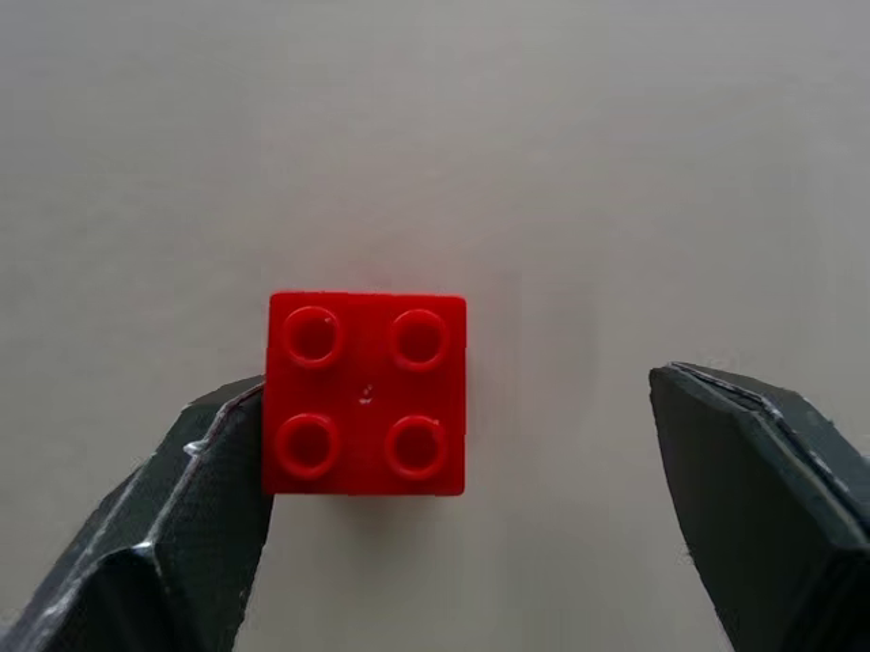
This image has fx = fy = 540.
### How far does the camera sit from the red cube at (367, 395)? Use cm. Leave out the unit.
8.5

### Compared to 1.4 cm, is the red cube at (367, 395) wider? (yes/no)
yes

